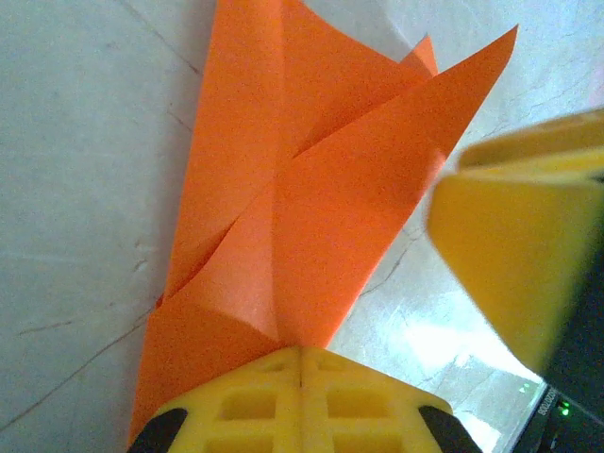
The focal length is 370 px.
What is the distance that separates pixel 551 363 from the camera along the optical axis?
61 millimetres

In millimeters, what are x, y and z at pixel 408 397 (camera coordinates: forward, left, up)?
(66, -20, -30)

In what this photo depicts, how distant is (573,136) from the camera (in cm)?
8.7

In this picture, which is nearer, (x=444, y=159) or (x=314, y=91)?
(x=314, y=91)

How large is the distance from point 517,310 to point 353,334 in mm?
53

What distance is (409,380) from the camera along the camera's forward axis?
0.466ft

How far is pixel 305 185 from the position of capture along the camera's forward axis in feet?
0.254

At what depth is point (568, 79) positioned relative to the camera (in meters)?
0.186

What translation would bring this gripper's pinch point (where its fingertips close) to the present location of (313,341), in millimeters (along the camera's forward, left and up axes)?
(0, -3, 7)

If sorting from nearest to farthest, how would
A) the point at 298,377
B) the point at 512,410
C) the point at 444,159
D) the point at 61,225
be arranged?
the point at 61,225, the point at 298,377, the point at 444,159, the point at 512,410

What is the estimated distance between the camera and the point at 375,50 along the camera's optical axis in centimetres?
8.4

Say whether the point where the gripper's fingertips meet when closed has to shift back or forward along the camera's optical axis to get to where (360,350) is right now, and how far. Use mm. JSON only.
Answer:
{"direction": "forward", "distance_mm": 21}

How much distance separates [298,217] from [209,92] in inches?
1.20

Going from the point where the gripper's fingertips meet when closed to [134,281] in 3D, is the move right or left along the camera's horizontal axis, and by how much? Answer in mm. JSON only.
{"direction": "left", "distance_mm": 28}

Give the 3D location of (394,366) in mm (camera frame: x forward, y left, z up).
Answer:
(132, -35, -50)

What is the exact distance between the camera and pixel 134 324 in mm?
63

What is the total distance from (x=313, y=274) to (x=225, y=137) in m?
0.038

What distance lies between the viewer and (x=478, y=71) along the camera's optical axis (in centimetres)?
9.4

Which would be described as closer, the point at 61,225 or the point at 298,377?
the point at 61,225

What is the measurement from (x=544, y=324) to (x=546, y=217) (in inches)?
0.70

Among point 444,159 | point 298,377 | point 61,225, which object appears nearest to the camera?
point 61,225

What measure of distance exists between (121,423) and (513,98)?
16.7 cm

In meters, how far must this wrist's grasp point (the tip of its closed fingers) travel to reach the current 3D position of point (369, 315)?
0.030

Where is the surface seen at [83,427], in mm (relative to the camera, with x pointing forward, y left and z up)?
(62, 36, -34)

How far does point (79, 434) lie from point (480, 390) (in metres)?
0.212

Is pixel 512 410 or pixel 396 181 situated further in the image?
pixel 512 410

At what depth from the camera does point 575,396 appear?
6.0 cm
